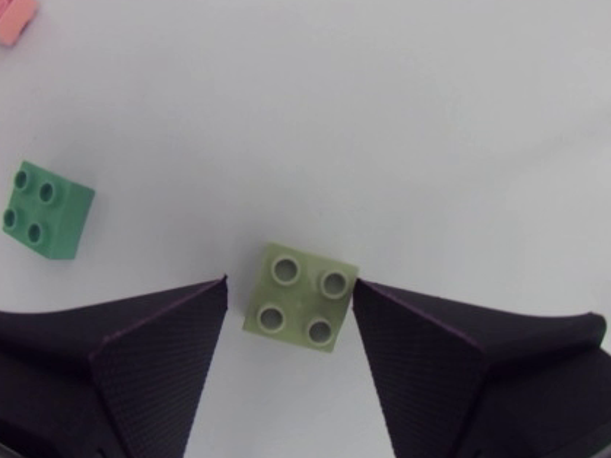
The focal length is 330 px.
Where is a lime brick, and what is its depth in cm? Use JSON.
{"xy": [304, 293], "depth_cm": 10.2}
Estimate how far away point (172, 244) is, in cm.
12.1
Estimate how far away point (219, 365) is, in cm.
11.6
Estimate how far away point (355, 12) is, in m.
0.142
